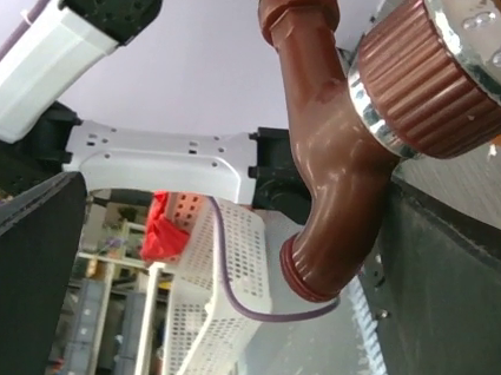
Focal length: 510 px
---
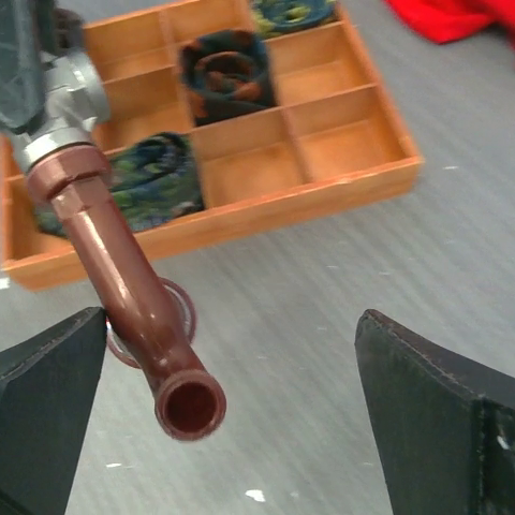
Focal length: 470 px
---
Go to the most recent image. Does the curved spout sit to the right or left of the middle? Left.
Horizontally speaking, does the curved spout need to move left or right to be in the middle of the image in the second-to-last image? Left.
